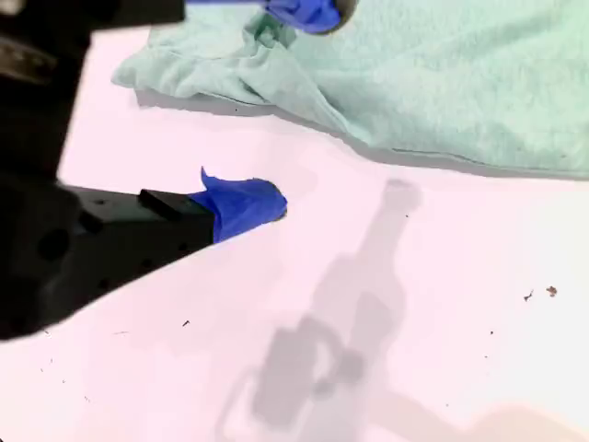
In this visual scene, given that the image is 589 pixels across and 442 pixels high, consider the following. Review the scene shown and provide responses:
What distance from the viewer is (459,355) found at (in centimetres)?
12.1

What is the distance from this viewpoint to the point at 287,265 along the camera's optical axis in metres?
0.17

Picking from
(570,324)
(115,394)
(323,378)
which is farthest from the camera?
(115,394)

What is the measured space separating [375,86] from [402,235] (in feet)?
0.20

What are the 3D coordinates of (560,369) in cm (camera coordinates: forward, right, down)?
(10.6, 7.8, 4.2)

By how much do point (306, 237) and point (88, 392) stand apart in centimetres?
18.7

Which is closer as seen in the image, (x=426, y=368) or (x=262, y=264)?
(x=426, y=368)

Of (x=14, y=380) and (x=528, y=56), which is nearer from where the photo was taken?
(x=528, y=56)

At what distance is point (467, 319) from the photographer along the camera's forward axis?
123mm

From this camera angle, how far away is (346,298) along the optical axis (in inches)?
5.90

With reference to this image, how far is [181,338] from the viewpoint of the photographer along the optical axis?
199 mm

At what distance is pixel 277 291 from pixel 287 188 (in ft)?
0.17

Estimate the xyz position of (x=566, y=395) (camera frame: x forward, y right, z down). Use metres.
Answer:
(0.104, 0.078, 0.049)

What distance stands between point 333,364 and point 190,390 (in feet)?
0.28

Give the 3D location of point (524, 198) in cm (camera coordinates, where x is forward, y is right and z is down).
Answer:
(12.0, 7.6, -0.9)

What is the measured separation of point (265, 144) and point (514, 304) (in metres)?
0.14

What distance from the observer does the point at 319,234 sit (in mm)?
165

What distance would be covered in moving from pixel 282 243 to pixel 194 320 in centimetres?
6.9

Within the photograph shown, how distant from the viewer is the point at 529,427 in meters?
0.11

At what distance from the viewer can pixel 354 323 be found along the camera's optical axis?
14.5 centimetres

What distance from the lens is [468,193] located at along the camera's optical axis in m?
0.13

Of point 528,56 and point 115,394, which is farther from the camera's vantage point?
point 115,394

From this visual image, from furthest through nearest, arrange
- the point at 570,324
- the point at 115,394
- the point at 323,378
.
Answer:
the point at 115,394, the point at 323,378, the point at 570,324
